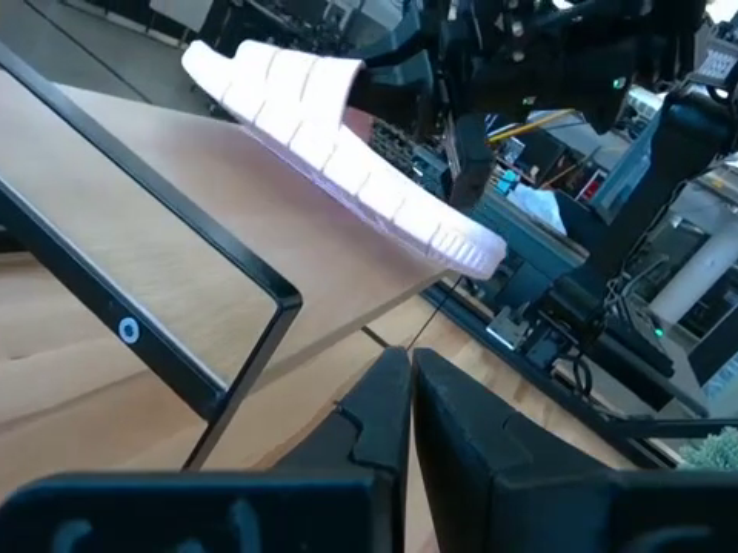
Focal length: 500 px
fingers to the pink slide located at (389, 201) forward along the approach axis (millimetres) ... 133
